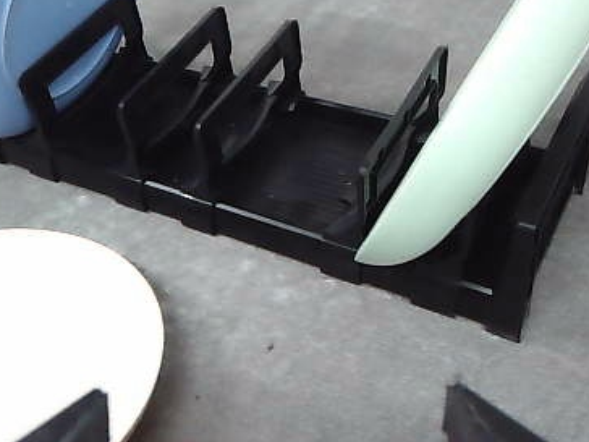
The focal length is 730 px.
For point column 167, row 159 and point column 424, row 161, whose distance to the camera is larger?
Point column 167, row 159
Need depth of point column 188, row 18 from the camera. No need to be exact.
590 mm
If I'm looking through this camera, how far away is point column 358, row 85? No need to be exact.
502 mm
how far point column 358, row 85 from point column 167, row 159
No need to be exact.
144 mm
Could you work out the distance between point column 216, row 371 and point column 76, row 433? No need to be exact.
258 mm
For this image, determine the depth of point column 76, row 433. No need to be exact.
105 mm
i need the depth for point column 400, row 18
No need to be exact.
550 mm
